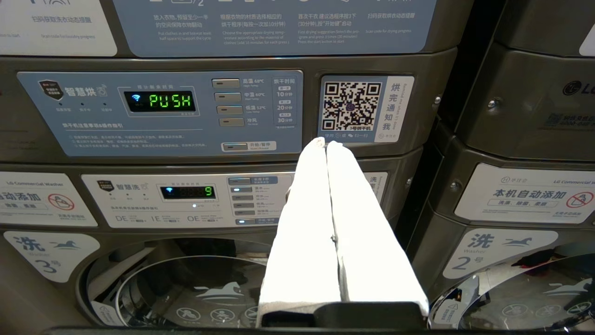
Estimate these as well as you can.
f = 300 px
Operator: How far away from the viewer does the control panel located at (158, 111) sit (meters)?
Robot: Its depth is about 0.328 m.
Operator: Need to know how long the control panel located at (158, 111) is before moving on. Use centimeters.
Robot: 28.9 cm end to end.
